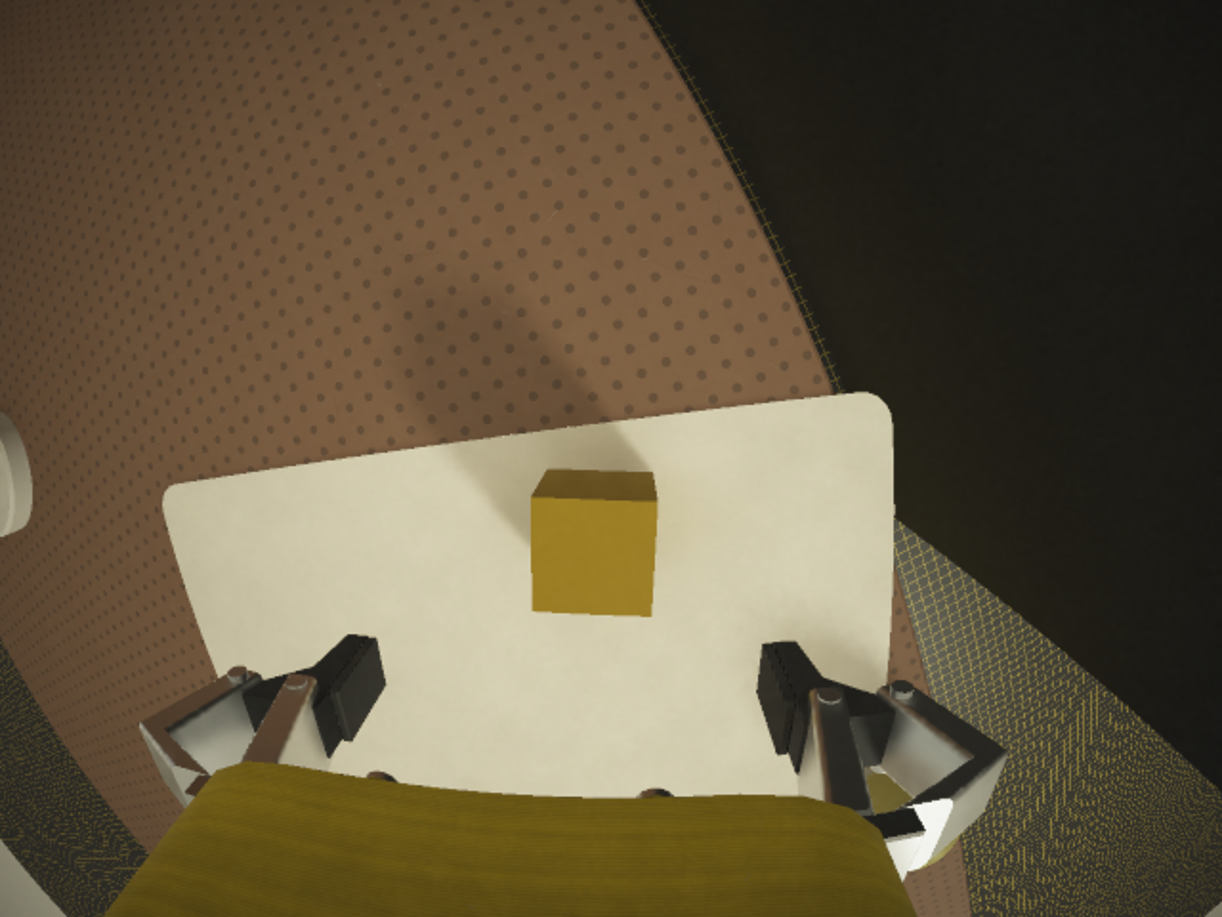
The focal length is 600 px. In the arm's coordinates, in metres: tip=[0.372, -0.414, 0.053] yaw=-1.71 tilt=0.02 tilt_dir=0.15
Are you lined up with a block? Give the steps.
Block: pixel (594, 543)
Spot straight below the gripper: (590, 533)
Error right in the picture ≈ 0.002 m
Error up in the picture ≈ -0.004 m
Picture right, in the arm's axes = (cos(yaw), sin(yaw)) = (cos(-1.71), sin(-1.71)) = (-0.139, -0.990)
Picture up, in the arm's axes = (-sin(yaw), cos(yaw)) = (0.990, -0.139)
Move = error right × picture right + error up × picture up = 0.002 × (-0.139, -0.990) + (-0.004) × (0.990, -0.139) = (-0.004, -0.001) m
Goal = tip + move = (0.372, -0.414) + (-0.004, -0.001) = (0.368, -0.415) m
Distance to move = √((-0.004)² + (-0.001)²) = 0.004 m
Lined up (within 0.02 m)? 0.004 < 0.02, so yes
